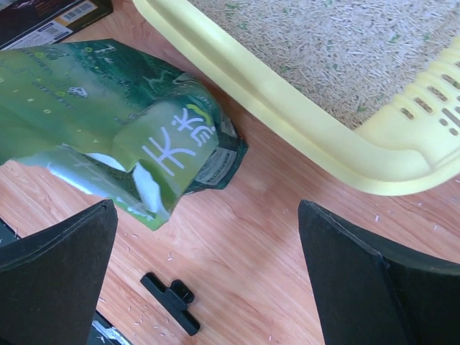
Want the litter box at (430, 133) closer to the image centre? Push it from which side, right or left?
right
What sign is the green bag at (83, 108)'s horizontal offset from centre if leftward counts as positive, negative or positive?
positive
